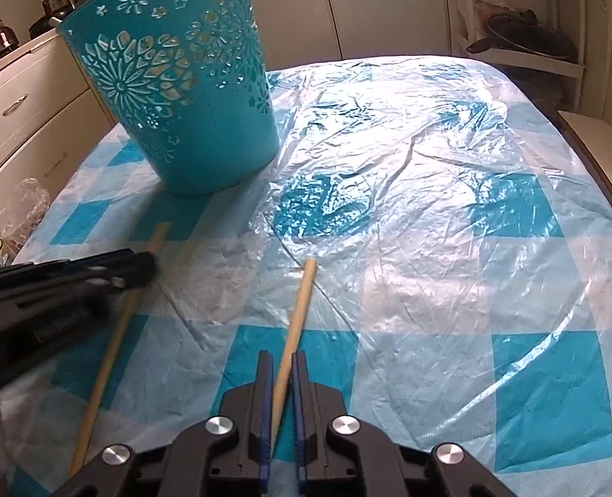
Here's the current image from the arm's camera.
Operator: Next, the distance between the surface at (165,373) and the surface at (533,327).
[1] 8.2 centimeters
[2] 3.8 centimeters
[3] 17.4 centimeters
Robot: 3
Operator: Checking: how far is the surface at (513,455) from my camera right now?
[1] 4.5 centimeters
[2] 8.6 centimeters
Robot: 2
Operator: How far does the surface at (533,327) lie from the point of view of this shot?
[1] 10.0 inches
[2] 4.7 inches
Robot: 2
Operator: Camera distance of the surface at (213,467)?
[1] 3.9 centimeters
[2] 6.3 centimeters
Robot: 2
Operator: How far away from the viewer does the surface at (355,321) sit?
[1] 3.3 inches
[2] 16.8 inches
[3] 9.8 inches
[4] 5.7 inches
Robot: 4
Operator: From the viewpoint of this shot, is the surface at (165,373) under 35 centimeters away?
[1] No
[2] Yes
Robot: 2
